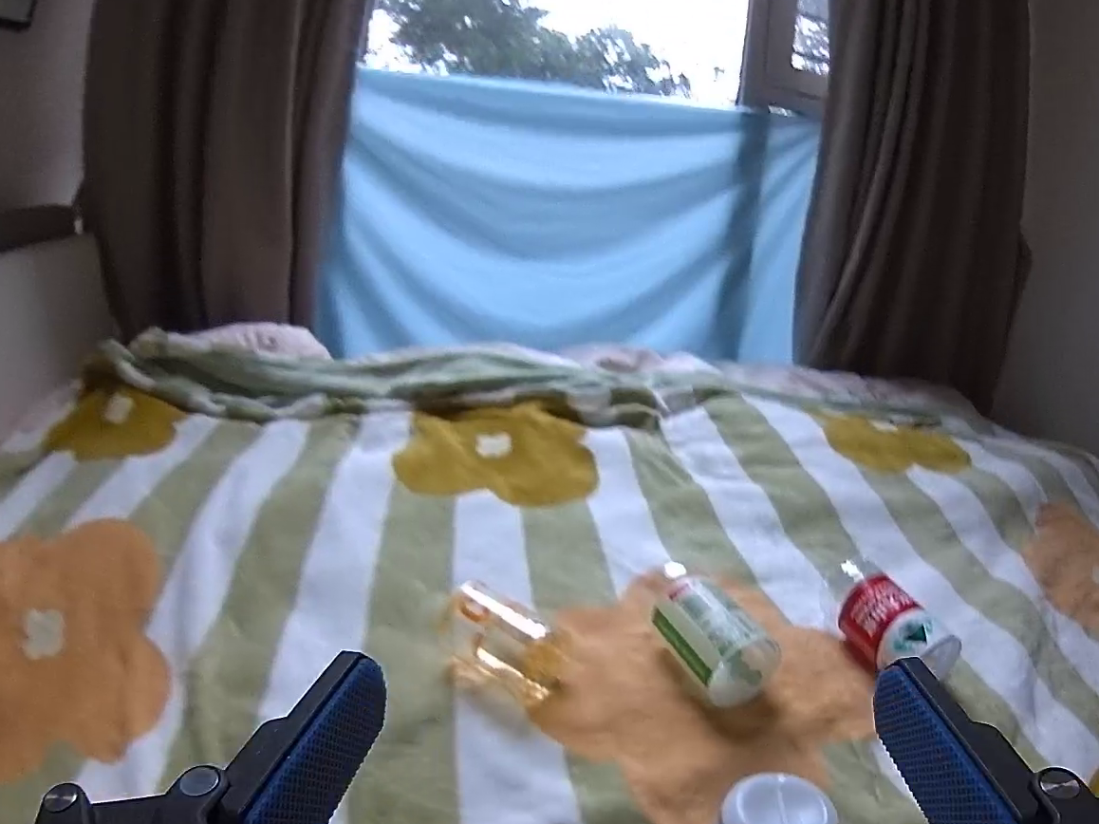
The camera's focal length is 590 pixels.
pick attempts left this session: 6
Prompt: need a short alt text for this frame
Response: Gripper over a bed with small containers

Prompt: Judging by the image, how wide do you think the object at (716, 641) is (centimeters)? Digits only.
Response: 5.8

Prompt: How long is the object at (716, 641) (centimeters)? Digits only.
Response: 10.1

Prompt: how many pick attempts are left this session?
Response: 6 attempts

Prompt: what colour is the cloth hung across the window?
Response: light blue

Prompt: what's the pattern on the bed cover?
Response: stripes with big flowers

